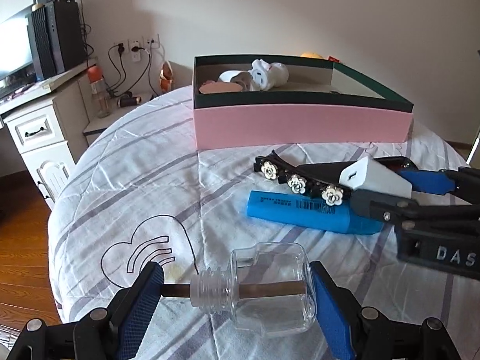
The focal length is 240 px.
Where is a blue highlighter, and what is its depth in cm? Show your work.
Position in the image: (281, 207)
Edge pixels: (312, 228), (317, 198)
Apparent span = √((317 - 312)² + (228 - 198)²) = 30 px
Real span ≈ 2.2 cm
Distance from the camera = focal length × real span / apparent span = 240 × 2.2 / 30 = 17.6 cm
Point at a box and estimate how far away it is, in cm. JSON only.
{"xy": [327, 101], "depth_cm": 22.3}
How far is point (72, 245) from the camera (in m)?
0.15
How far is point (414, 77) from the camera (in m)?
1.30
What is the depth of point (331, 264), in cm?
13.9
